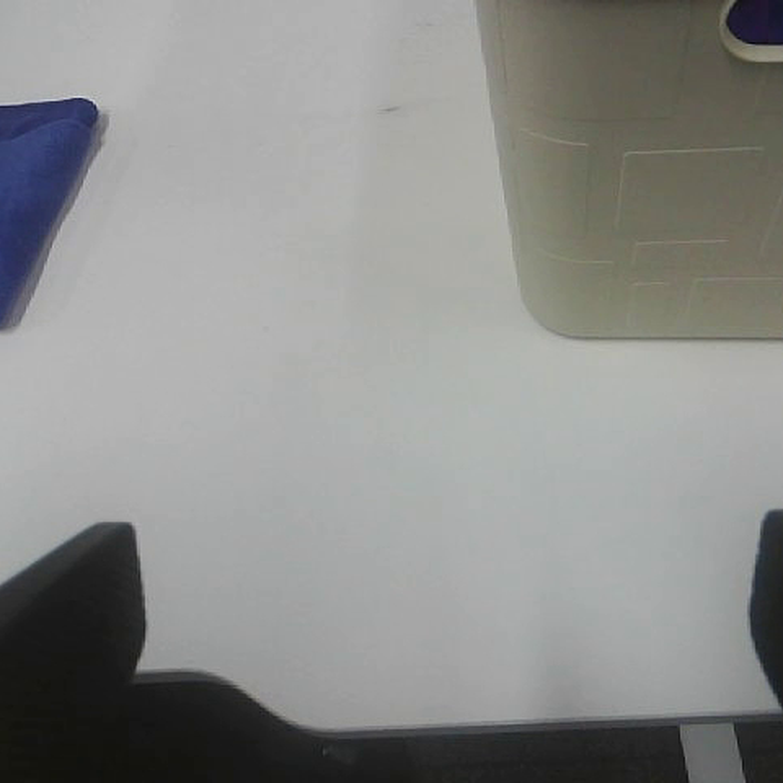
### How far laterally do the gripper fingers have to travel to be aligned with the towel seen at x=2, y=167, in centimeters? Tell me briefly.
Measured left/right from the fingertips, the towel seen at x=2, y=167 sits 23.9 cm left.

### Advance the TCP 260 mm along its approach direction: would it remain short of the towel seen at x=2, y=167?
yes

